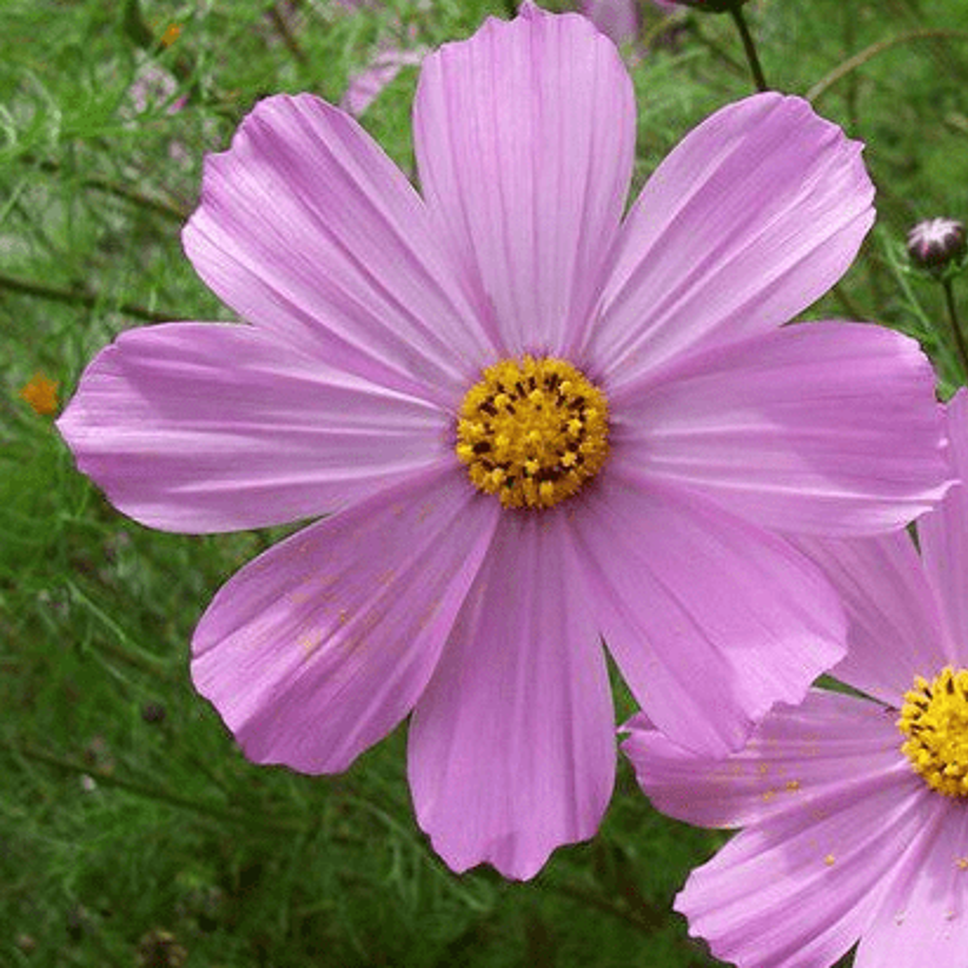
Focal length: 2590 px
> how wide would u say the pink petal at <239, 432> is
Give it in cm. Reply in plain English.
It's about 1.7 cm across.
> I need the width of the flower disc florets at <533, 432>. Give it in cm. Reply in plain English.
I'd estimate 1.3 cm.
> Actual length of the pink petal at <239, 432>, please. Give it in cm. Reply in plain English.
It's about 3.2 cm long.
